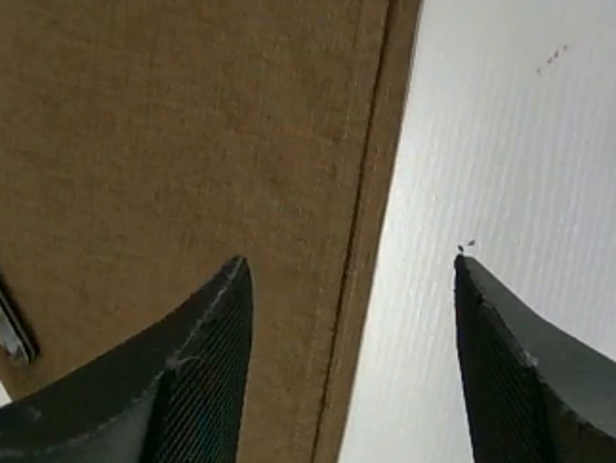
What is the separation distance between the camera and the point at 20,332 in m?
0.388

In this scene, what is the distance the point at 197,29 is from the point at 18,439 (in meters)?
0.265

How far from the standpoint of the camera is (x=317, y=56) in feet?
0.959

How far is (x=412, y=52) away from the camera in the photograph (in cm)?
27.8

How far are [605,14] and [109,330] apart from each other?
0.858 feet

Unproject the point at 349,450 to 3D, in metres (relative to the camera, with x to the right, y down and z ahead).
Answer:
(0.019, 0.094, 0.333)

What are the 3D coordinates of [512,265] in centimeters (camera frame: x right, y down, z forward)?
(7.8, 1.3, 28.4)

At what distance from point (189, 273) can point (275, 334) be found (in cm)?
4.8

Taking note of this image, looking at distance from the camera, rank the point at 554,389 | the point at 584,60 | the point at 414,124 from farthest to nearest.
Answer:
the point at 414,124, the point at 584,60, the point at 554,389

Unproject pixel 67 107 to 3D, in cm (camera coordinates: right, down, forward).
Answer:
(-11.0, -5.7, 34.5)

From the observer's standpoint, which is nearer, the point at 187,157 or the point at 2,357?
the point at 187,157

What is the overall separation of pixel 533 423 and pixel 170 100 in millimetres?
268

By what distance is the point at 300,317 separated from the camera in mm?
325

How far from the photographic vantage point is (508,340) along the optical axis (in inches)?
3.81

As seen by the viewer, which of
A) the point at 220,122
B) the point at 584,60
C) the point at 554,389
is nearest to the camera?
the point at 554,389

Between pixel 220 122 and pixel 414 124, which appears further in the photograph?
pixel 220 122

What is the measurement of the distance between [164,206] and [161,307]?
1.90 inches

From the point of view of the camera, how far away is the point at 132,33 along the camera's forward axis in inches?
12.70

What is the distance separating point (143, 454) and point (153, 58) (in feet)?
0.882

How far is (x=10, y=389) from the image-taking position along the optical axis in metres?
0.403

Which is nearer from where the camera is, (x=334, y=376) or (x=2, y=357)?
(x=334, y=376)

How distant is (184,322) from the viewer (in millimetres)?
110

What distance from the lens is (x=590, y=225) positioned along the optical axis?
0.269 metres
